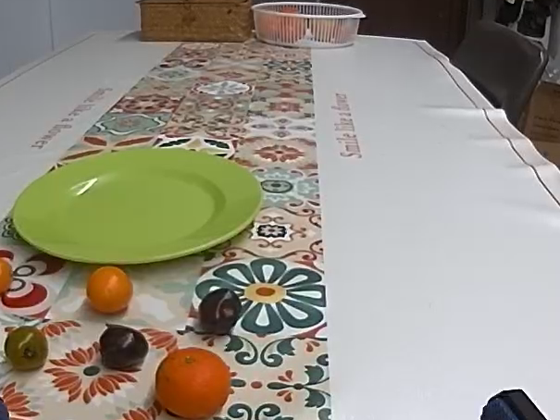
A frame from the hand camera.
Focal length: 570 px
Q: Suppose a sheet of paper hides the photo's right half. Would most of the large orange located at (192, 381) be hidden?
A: No.
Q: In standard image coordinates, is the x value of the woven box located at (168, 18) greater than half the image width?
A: No.
